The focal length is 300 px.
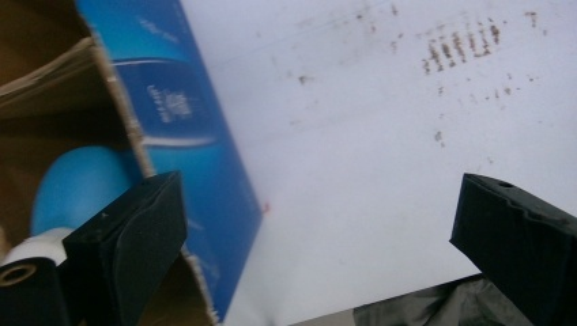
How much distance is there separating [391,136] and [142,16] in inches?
9.08

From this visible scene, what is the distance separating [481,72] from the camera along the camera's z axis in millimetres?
275

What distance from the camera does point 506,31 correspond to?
0.876 feet

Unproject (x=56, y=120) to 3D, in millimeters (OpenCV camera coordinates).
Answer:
(-165, -30, 208)

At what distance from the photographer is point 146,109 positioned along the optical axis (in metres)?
0.15

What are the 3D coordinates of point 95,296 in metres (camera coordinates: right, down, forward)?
(-0.040, 0.028, 0.061)

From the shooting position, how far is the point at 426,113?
28.5 cm

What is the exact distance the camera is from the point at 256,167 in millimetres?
303

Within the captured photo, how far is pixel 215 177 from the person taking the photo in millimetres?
217

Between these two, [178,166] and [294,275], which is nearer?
[178,166]

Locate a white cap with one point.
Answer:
(45, 245)

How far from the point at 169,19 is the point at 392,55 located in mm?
196

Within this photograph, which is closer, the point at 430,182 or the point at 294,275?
the point at 430,182

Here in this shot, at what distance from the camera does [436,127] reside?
0.942ft

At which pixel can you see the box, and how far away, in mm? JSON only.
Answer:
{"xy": [184, 156], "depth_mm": 176}

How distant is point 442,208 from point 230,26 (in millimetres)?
279

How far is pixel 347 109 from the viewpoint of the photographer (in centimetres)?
28.7

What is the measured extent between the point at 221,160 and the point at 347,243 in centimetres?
16.7

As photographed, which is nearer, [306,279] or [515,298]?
[515,298]
